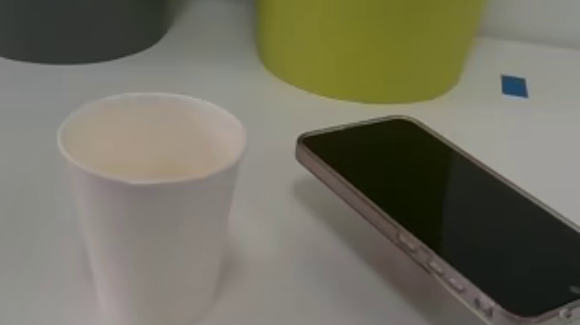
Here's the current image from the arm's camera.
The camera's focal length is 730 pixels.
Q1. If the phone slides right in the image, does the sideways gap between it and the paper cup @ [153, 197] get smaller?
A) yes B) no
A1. B

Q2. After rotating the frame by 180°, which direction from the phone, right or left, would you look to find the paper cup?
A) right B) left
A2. A

